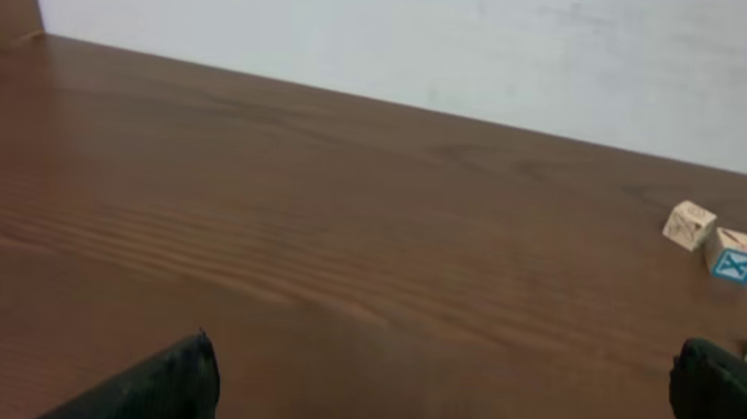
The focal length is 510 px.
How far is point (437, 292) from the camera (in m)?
0.35
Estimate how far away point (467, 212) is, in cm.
44.5
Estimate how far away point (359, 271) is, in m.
0.36
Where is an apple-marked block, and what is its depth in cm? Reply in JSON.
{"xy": [732, 253], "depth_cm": 41.1}
